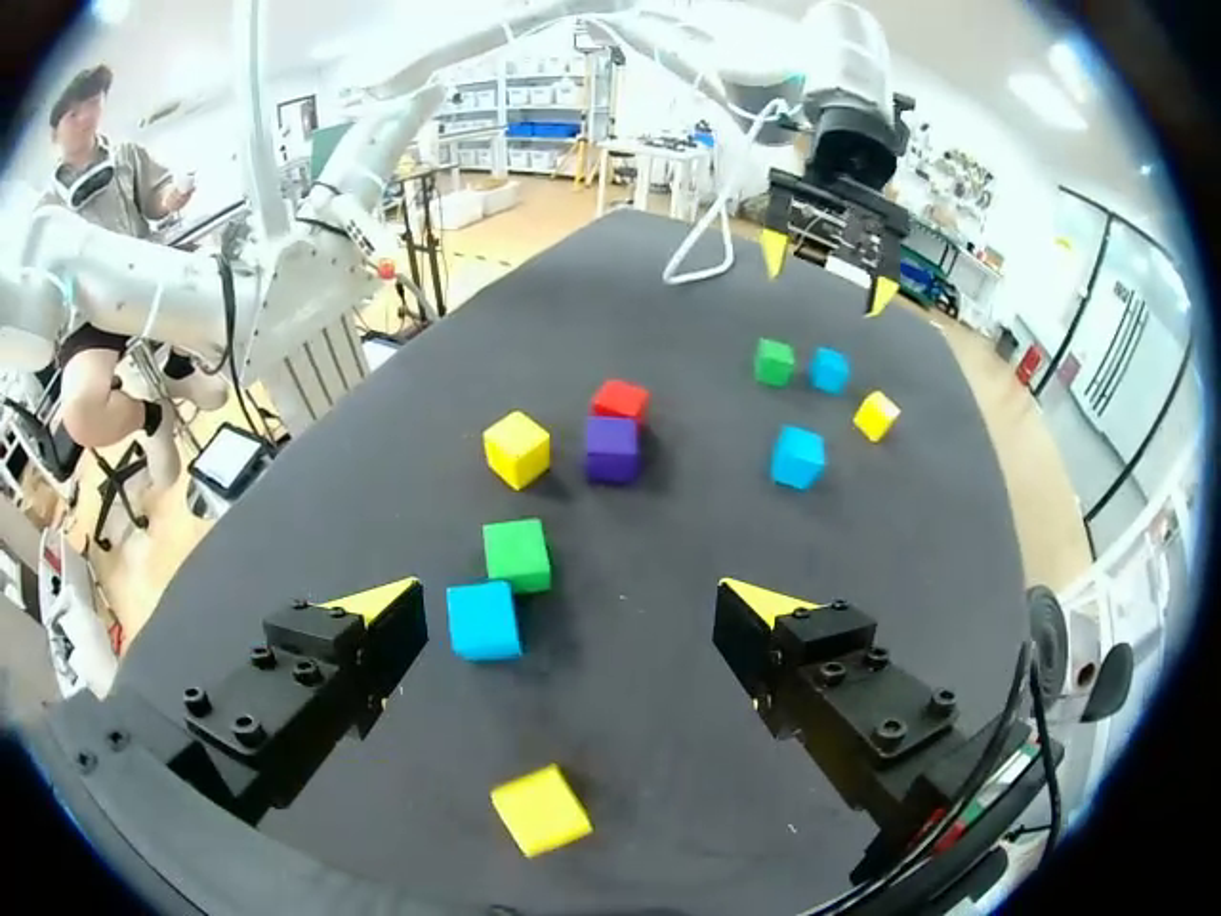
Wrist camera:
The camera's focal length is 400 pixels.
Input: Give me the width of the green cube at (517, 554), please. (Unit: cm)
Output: 3.2 centimeters
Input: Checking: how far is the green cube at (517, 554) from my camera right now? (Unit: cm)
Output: 19.1 centimeters
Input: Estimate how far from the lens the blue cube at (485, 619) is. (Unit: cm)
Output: 16.7 centimeters
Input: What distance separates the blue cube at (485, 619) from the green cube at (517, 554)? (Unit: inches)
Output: 1.5 inches
